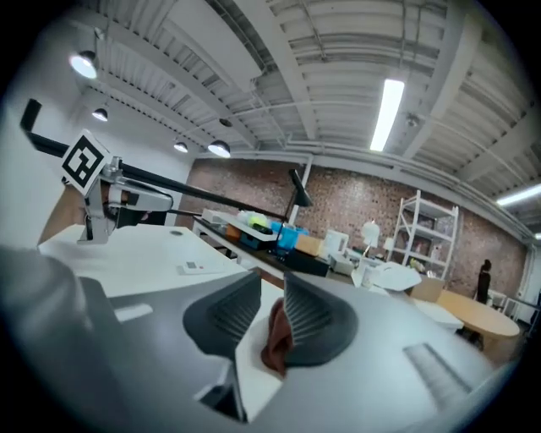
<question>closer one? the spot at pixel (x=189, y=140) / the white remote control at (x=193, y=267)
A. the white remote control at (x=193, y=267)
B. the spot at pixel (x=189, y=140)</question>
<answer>A.</answer>
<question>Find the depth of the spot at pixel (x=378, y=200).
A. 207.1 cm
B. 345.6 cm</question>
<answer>A.</answer>
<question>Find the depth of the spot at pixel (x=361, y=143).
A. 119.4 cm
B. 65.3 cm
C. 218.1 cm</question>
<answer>C.</answer>
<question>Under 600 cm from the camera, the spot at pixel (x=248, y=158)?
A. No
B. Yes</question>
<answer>B.</answer>
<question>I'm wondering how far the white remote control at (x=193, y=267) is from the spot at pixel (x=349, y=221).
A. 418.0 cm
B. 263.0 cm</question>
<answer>B.</answer>
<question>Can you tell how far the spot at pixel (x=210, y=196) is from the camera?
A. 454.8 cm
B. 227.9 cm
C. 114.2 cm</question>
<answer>C.</answer>
